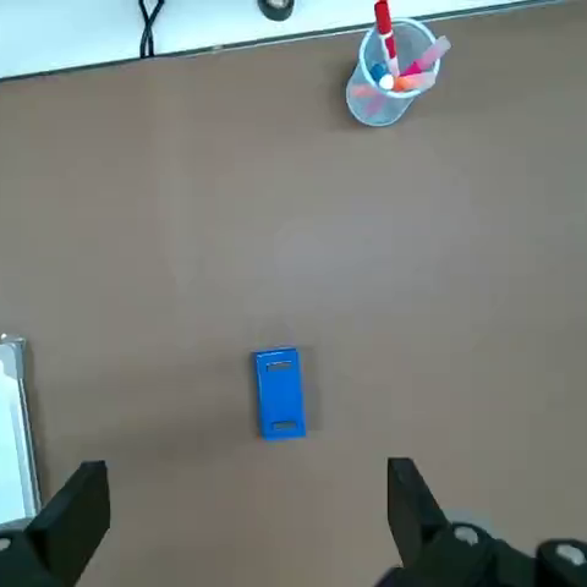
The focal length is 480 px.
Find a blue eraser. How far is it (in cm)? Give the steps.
Pixel: (278, 367)
Edge pixels: (276, 350), (283, 438)
Size in the image = sqrt((283 - 276)**2 + (438 - 350)**2) = 88 px
Real size ~ 10.8 cm
Depth = focal length * real size / size in the image = 480 * 10.8 / 88 = 58.9 cm
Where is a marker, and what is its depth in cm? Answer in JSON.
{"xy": [391, 60], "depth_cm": 53.0}
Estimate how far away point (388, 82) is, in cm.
50.6
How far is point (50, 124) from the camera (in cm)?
60.2
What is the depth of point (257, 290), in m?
0.605
